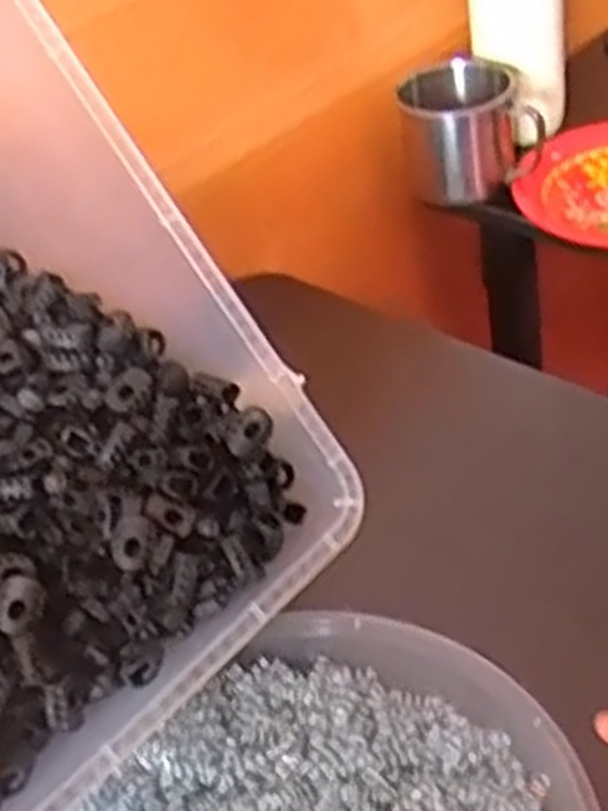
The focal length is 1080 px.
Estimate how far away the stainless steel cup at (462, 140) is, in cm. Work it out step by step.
Edges: (468, 56), (468, 205)
Real size ≈ 10.6 cm
Size in the image = 205 - 56 = 149 px
Depth = focal length × real size / size in the image = 1080 × 10.6 / 149 = 76.8 cm
